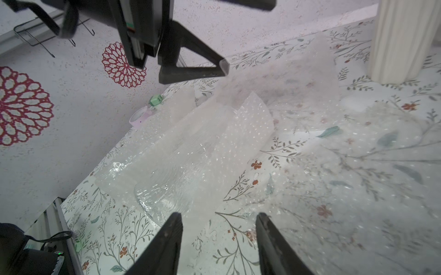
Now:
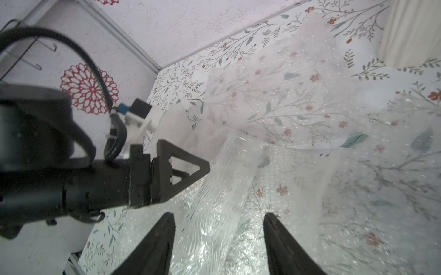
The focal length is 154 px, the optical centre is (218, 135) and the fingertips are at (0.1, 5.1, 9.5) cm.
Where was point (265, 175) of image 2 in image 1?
[245, 152]
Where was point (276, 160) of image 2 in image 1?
[258, 141]
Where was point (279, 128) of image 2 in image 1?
[269, 118]
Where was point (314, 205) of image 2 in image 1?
[280, 180]
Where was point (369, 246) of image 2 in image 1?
[319, 216]
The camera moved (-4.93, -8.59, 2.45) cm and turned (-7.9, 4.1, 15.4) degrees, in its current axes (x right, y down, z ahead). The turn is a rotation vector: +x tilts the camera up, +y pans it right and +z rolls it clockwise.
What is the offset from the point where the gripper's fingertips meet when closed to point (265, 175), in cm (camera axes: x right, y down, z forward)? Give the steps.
Match in image 1: (245, 152)
Lens distortion: small
Without the rotation = (245, 152) rotated by (7.9, -4.1, -15.4) degrees = (234, 125)
Shift in y = 125 − 175 = -50 px
Pixels from centre = 125 − 135 = -10 px
Depth = (focal length × move down − pixels from centre × move ahead) ÷ shift = (154 × (-8.59) − (-10) × 2.45) ÷ (-50) = (-1322.86 − (-24.5)) ÷ (-50) = -1298.36 ÷ (-50) = 26.0 cm
Right of the camera ≈ 7.9 cm
Down from the camera ≈ 6.4 cm
From the fingertips = (right, down, depth) − fingertips = (7.9, 6.4, 26.0) − (0.1, 5.1, 9.5) = (7.8, 1.3, 16.5) cm
Between the fingers? no
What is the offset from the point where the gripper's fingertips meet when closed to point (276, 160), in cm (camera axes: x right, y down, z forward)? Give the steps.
Match in image 1: (258, 141)
Lens distortion: small
Without the rotation = (258, 141) rotated by (7.9, -4.1, -15.4) degrees = (244, 111)
Shift in y = 111 − 160 = -49 px
Pixels from centre = 111 − 135 = -24 px
Depth = (focal length × move down − pixels from centre × move ahead) ÷ shift = (154 × (-8.59) − (-24) × 2.45) ÷ (-49) = (-1322.86 − (-58.8)) ÷ (-49) = -1264.06 ÷ (-49) = 25.8 cm
Right of the camera ≈ 9.6 cm
Down from the camera ≈ 3.9 cm
From the fingertips = (right, down, depth) − fingertips = (9.6, 3.9, 25.8) − (0.1, 5.1, 9.5) = (9.5, -1.2, 16.3) cm
Between the fingers? no
